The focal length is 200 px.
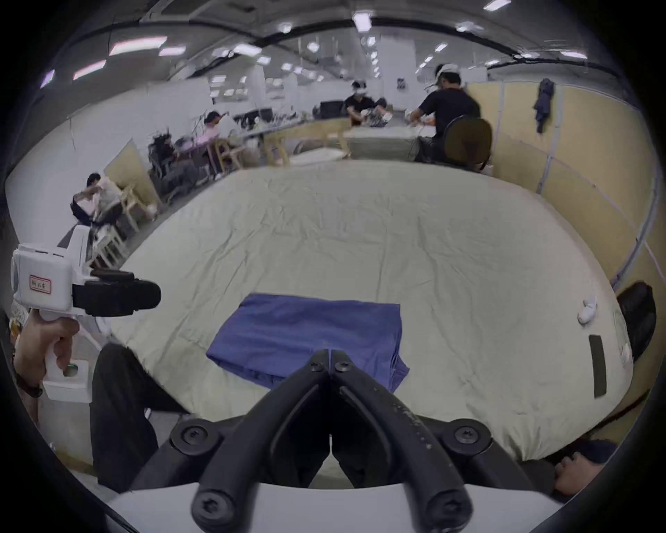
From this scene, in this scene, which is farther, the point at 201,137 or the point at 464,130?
the point at 201,137

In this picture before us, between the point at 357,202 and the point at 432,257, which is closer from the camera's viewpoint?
the point at 432,257

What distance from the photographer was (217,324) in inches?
12.87

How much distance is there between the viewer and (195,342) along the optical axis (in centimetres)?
30.1

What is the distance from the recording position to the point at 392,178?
72.7 centimetres

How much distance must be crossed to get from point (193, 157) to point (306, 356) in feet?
14.667

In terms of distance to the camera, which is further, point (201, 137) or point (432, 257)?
point (201, 137)

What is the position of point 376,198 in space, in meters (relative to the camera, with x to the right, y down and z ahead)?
(0.140, -0.222, 0.605)

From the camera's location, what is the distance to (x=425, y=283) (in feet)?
1.148

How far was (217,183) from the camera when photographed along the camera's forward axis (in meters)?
1.006

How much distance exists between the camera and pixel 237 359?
230 millimetres

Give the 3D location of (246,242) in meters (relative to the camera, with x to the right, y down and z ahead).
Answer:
(-0.235, -0.067, 0.501)

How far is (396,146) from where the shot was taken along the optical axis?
1629 millimetres

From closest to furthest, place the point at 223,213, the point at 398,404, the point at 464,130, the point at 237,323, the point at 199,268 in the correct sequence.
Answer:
the point at 398,404 → the point at 237,323 → the point at 199,268 → the point at 223,213 → the point at 464,130

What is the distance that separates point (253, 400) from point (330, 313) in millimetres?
177

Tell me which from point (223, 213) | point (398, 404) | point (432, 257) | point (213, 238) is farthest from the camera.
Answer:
point (223, 213)

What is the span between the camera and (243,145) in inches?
109.49

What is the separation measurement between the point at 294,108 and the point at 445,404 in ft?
30.269

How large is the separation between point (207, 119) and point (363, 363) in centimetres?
392.2

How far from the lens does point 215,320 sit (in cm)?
33.4

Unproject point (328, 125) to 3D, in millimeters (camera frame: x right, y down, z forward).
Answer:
(-26, -804, 930)

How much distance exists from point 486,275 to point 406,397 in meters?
0.306

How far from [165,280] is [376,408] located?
0.617m
